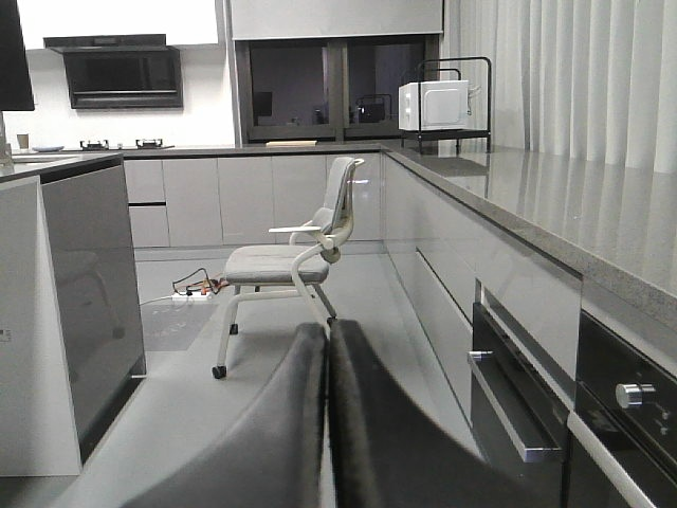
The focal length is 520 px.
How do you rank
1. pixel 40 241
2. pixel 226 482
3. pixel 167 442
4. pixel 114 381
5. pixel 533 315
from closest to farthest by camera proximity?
pixel 226 482, pixel 533 315, pixel 40 241, pixel 167 442, pixel 114 381

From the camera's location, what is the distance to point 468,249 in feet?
4.627

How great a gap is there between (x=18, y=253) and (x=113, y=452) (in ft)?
2.143

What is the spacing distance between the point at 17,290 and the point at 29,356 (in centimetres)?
19.0

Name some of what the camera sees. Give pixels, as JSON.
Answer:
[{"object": "white microwave", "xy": [435, 104]}, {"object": "grey office chair", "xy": [292, 266]}]

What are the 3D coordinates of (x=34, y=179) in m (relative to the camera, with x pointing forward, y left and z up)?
(1.329, 0.733, 0.129)

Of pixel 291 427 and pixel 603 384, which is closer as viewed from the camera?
pixel 291 427

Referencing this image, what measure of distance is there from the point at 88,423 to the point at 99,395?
114 mm

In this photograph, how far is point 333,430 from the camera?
98 mm

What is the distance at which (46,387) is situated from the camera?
143.3 cm

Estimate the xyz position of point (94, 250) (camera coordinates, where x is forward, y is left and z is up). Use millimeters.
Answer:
(1669, 732, -63)

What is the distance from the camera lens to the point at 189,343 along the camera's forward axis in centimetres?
231.8

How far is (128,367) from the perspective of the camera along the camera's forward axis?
190.5 centimetres

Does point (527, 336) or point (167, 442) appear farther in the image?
point (167, 442)

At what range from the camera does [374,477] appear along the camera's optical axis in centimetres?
6.6

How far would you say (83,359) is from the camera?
1.542m

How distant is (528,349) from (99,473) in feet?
3.917

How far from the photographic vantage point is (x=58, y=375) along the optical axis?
1434 mm
